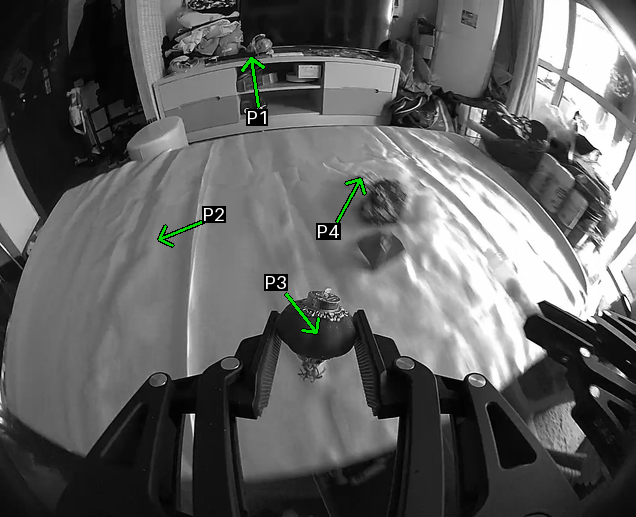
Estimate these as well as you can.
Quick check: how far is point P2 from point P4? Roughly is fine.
28 centimetres.
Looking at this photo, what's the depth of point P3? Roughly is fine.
9 centimetres.
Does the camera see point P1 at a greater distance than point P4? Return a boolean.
True
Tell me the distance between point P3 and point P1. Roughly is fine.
157 centimetres.
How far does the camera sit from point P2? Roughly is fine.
25 centimetres.
